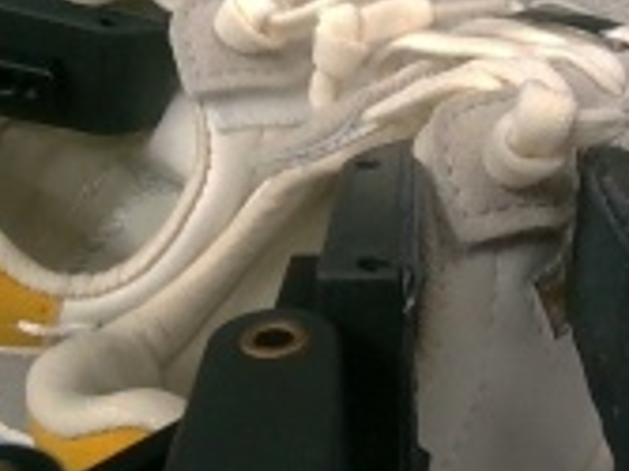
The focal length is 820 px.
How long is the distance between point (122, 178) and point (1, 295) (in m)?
0.05

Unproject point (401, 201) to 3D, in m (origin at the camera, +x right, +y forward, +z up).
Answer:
(0.009, 0.086, 0.004)

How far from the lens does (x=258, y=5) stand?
0.392 ft

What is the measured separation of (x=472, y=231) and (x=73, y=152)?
0.323 feet

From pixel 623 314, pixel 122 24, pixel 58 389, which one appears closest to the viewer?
pixel 623 314

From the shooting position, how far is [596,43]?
4.29 inches

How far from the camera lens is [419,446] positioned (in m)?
0.09

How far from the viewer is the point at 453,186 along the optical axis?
0.09m

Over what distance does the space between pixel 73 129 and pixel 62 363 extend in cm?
6.0

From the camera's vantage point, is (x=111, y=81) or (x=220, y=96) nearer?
(x=220, y=96)

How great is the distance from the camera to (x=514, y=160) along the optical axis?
0.09 meters

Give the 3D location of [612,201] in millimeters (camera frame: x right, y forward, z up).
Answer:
(31, 82, 3)

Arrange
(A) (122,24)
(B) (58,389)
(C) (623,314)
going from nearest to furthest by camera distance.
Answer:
1. (C) (623,314)
2. (B) (58,389)
3. (A) (122,24)

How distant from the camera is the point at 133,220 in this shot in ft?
0.54

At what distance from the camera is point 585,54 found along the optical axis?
0.10 metres

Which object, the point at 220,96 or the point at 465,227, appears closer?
the point at 465,227

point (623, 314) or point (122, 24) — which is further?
point (122, 24)

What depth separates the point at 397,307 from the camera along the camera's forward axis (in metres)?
0.07

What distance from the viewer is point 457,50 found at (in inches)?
4.24

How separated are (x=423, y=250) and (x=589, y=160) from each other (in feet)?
0.07

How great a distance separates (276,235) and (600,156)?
0.05m

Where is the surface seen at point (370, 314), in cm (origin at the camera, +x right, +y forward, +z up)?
(0.5, 7.3, -0.7)
